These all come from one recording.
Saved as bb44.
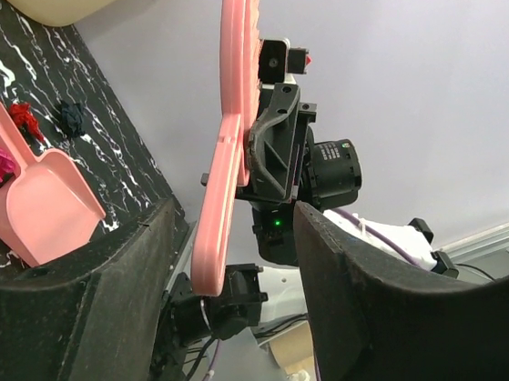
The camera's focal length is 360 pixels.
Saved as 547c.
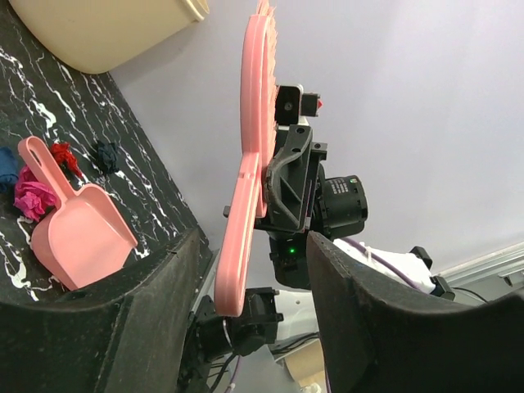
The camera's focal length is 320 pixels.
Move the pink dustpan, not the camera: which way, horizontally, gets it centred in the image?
right
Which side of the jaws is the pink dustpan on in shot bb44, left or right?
left
